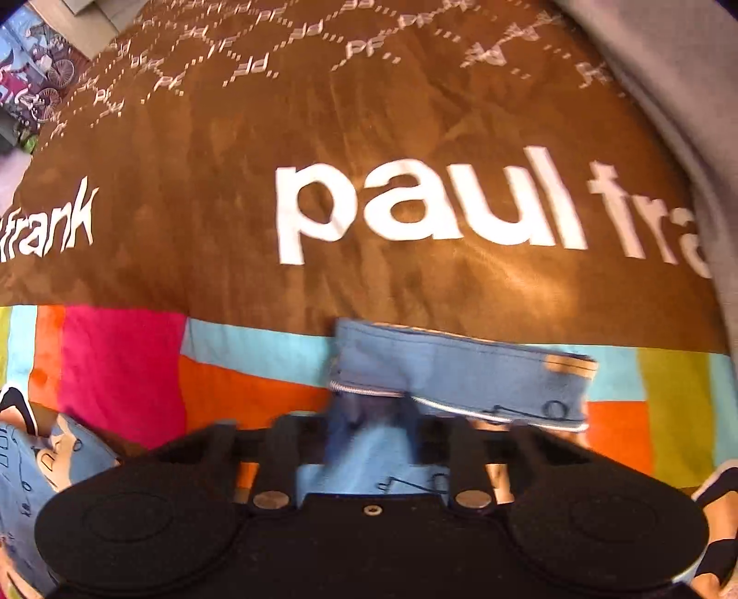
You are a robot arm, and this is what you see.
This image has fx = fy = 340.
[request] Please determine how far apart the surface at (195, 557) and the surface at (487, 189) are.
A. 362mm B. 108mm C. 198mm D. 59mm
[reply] C
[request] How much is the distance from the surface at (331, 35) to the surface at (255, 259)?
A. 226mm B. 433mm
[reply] A
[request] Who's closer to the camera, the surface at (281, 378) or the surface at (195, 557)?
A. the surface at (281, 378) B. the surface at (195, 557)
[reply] B
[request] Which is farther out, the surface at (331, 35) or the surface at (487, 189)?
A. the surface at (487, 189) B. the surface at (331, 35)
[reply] B
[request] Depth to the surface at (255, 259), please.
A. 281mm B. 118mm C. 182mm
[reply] C
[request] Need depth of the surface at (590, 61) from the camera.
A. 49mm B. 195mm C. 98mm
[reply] B
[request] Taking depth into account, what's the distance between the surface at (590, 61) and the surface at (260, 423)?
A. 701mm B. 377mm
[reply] B
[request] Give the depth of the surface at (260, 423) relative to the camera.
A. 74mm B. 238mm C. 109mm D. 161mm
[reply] D
